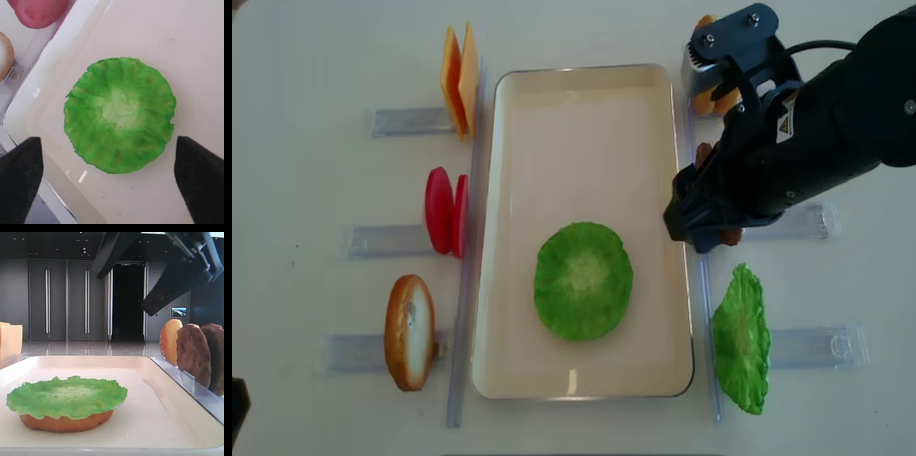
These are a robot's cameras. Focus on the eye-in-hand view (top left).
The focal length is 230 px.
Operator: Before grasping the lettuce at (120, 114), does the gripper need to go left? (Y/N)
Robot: N
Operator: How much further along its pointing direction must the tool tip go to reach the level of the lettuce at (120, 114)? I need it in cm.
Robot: 10.9 cm ahead.
